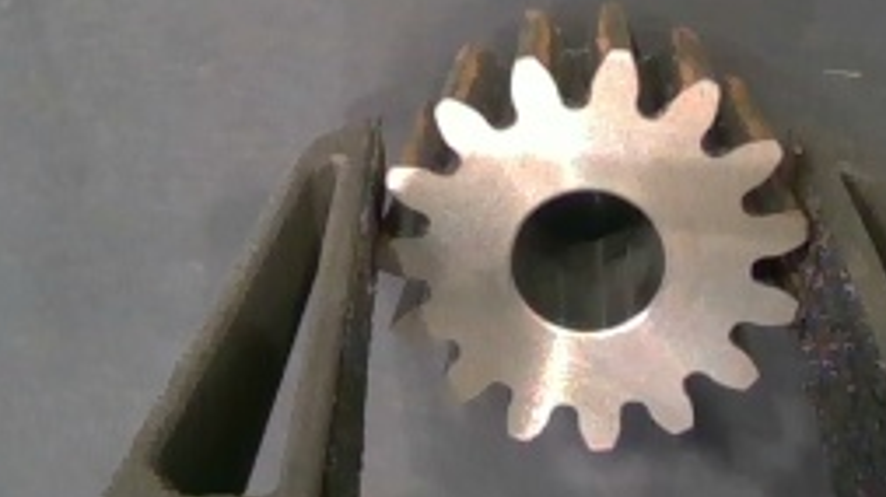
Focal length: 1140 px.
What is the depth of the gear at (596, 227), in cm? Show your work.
True size ≈ 4.1 cm
Endpoints: (425, 330), (765, 127)
Apparent size = √((765 - 425)² + (330 - 127)²) = 396 px
Depth = focal length × true size / apparent size = 1140 × 4.1 / 396 = 11.8 cm
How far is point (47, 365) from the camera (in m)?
0.150
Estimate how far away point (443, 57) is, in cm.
13.2
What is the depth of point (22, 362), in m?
0.150
